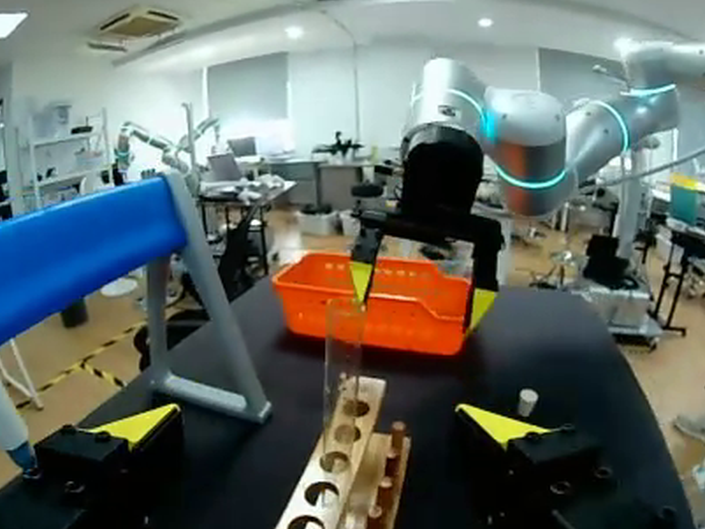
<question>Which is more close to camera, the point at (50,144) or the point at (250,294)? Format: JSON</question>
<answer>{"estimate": "point at (250,294)"}</answer>
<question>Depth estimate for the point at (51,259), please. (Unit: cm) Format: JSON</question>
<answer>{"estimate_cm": 18.6}</answer>
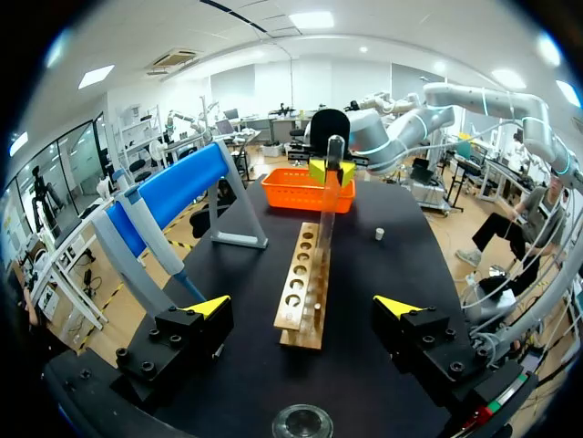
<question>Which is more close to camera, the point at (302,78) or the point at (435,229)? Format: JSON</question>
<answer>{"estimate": "point at (435,229)"}</answer>
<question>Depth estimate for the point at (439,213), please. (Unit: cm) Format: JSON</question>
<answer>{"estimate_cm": 198.4}</answer>
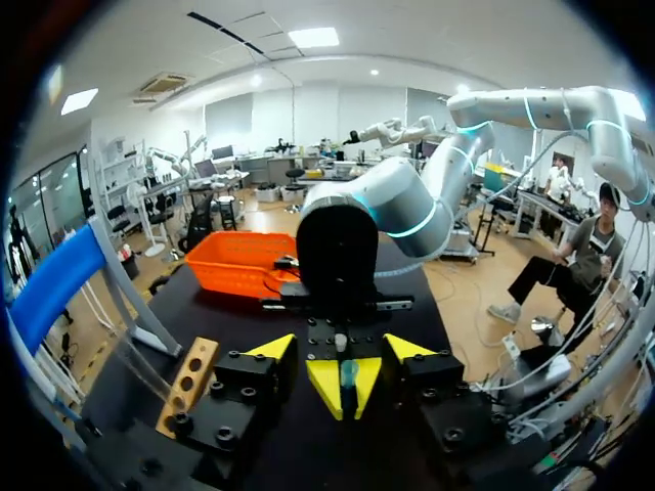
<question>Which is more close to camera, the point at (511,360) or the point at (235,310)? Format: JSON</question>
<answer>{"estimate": "point at (235,310)"}</answer>
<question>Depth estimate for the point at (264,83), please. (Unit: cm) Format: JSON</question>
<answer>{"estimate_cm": 339.9}</answer>
